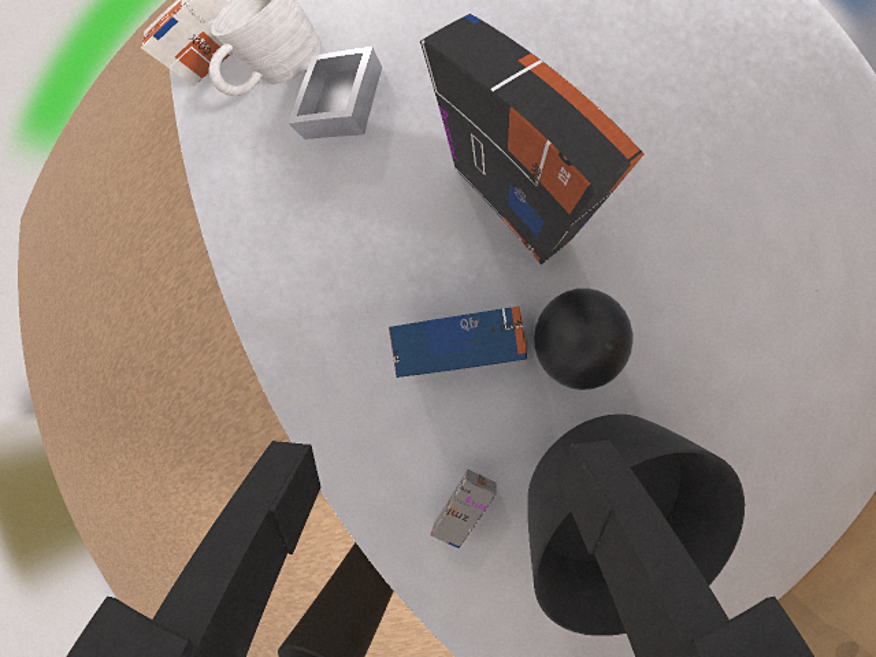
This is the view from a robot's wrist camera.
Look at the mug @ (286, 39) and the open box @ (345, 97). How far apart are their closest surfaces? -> about 2.5 cm
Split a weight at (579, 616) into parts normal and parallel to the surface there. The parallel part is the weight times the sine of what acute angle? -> about 89°
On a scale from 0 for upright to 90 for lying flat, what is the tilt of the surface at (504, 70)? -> about 90°
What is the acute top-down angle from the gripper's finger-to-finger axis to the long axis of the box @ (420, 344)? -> about 9°
